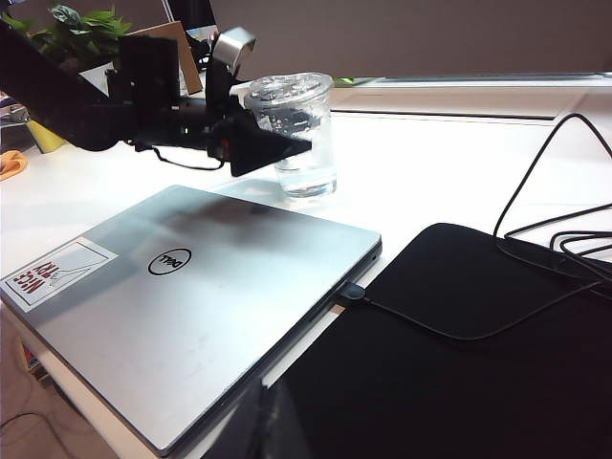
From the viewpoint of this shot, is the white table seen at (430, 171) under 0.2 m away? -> No
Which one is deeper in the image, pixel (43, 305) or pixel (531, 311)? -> Pixel (43, 305)
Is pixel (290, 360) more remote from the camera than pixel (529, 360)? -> Yes
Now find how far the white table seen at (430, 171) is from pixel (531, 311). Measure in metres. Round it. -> 0.24 m
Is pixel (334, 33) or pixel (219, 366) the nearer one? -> Pixel (219, 366)
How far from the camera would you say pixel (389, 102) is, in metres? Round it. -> 0.73 m
